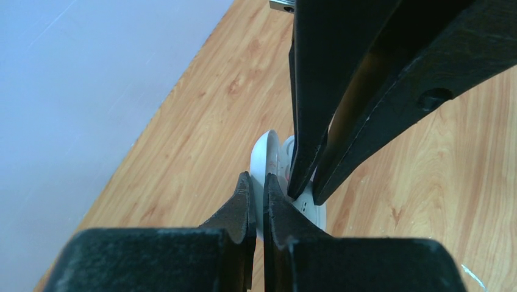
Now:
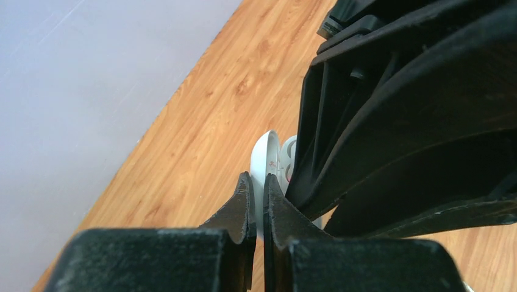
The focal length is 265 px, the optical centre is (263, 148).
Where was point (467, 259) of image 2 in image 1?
[464, 242]
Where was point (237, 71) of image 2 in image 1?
[229, 71]
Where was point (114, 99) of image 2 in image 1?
[106, 102]
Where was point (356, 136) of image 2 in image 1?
moved
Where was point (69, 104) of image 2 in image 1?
[61, 108]
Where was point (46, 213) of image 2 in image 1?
[41, 219]
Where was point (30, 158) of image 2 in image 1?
[22, 163]
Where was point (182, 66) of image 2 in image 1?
[174, 68]
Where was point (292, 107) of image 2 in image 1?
[284, 103]
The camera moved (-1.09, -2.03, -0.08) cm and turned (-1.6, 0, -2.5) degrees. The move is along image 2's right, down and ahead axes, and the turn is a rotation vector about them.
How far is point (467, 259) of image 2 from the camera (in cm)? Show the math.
In image 1: (464, 242)
Lens distortion: small
Without the rotation = (464, 242) rotated by (1.6, 0, 2.5) degrees = (458, 242)
Shift in y = 242 − 259 = -17 px
Pixels from centre = 242 − 148 = 94 px
Depth = (focal length × move down − pixels from centre × move ahead) ÷ shift = (265 × (-2.03) − 94 × (-0.08)) ÷ (-17) = (-537.95 − (-7.52)) ÷ (-17) = -530.43 ÷ (-17) = 31.2 cm
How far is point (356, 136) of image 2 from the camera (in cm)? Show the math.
In image 1: it moved, so can't triangulate
Depth ≈ 7.2 cm
